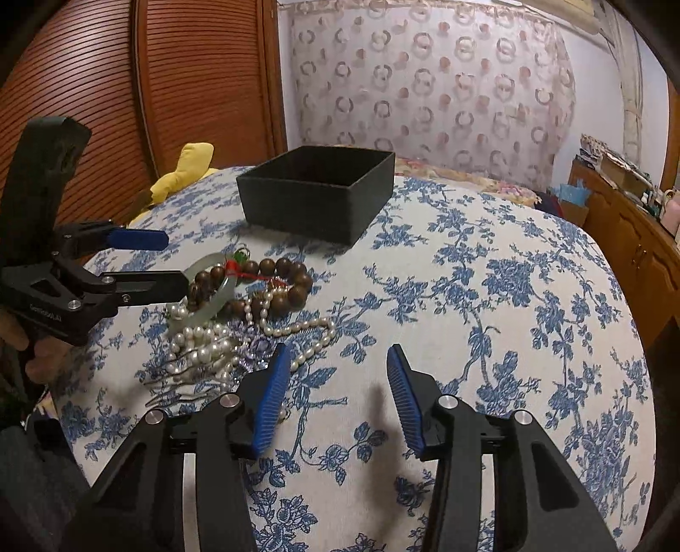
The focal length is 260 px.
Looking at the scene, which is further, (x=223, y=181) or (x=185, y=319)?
(x=223, y=181)

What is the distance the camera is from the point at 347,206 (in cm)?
20.1

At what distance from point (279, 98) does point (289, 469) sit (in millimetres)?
2332

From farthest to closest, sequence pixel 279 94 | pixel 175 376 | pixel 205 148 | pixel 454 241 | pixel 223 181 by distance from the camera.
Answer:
pixel 279 94, pixel 205 148, pixel 223 181, pixel 454 241, pixel 175 376

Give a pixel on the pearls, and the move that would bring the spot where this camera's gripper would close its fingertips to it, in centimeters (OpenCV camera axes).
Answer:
(295,328), offset (-2.9, -1.0, 3.4)

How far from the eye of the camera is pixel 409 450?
0.347 feet

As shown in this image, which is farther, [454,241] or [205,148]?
[205,148]

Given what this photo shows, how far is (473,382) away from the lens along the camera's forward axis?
12.9cm

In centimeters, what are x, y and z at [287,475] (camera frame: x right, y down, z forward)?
(-2.5, 9.0, 9.9)

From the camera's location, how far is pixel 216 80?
2.488ft

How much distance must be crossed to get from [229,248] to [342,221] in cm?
11.6

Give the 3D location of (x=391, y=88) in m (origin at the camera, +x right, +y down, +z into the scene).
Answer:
(0.402, -1.518, 1.547)

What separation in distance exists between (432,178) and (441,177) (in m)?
0.058

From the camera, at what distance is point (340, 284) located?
19.5 cm

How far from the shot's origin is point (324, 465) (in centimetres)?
10.3

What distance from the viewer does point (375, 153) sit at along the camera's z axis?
0.277 m

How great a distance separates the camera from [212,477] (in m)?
0.044

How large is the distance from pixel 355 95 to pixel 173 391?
223.9 centimetres
